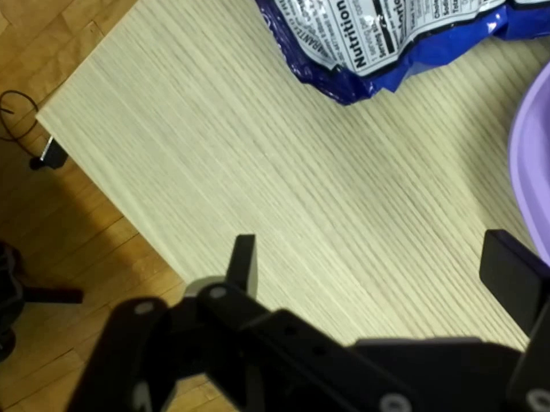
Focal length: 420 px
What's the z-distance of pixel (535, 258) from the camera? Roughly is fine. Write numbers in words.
thirteen centimetres
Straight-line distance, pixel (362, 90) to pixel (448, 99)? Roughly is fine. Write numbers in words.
six centimetres
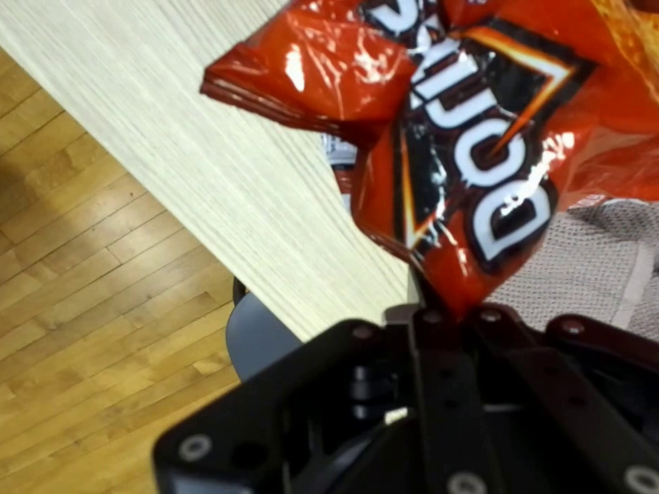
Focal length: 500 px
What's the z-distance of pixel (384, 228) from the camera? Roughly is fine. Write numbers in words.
thirteen centimetres
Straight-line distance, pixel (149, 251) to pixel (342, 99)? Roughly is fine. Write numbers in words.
one hundred twenty-two centimetres
